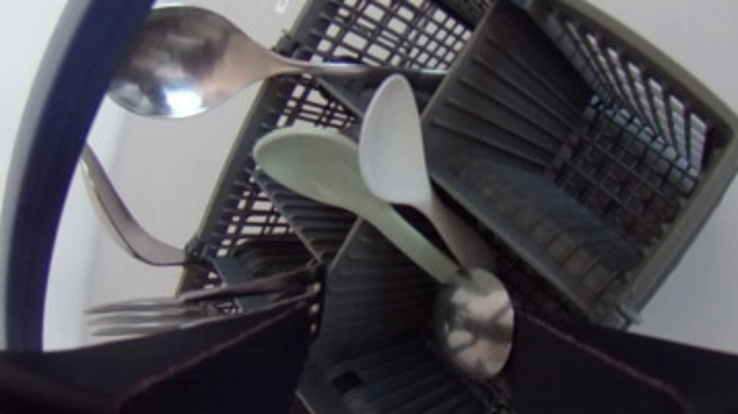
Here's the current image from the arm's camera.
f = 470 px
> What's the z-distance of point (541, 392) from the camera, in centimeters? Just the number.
8.2
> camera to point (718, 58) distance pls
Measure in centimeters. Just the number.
25.2
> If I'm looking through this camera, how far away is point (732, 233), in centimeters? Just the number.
23.8
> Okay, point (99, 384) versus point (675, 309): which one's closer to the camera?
point (99, 384)
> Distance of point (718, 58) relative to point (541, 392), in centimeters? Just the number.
30.7
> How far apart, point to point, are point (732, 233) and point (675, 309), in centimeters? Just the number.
6.5
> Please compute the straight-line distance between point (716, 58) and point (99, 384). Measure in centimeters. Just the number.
36.8
